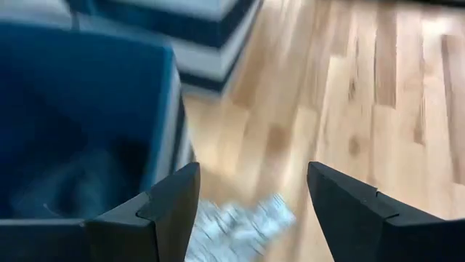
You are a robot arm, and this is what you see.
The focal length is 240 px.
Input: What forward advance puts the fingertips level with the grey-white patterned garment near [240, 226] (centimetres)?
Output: ~20 cm
